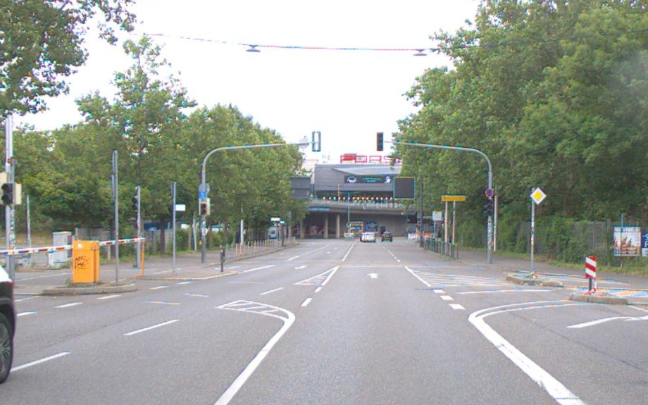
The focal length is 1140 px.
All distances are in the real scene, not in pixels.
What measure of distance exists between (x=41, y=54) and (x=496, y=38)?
39505 millimetres

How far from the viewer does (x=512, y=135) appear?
61.2 metres

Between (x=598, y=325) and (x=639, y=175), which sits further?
(x=639, y=175)

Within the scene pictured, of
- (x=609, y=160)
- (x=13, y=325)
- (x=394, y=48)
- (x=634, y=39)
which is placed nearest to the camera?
(x=13, y=325)

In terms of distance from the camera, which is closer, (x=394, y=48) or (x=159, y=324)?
(x=159, y=324)

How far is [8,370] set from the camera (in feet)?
40.6

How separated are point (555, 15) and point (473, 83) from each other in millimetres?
8347

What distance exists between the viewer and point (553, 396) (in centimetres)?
1060

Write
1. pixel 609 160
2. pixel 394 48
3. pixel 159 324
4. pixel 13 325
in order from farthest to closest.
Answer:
pixel 609 160 → pixel 394 48 → pixel 159 324 → pixel 13 325

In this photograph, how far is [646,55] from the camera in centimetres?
4478

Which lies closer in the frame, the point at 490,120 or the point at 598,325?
the point at 598,325

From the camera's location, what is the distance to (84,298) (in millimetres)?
27195

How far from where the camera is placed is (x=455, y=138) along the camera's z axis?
67866 millimetres

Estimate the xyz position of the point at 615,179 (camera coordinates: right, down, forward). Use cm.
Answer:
(1267, -98, 4884)

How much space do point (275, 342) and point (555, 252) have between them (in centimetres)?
4857

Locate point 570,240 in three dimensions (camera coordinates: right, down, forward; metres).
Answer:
(12.56, 1.83, 57.33)

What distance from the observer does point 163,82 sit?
64.5 metres

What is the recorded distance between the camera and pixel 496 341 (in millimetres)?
15907

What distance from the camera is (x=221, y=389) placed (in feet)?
36.5

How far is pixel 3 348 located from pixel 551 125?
40.9m

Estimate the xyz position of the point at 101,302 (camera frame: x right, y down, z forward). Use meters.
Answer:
(-4.99, 2.14, 25.82)

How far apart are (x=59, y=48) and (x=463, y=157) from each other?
110 feet

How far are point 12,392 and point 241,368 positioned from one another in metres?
2.64
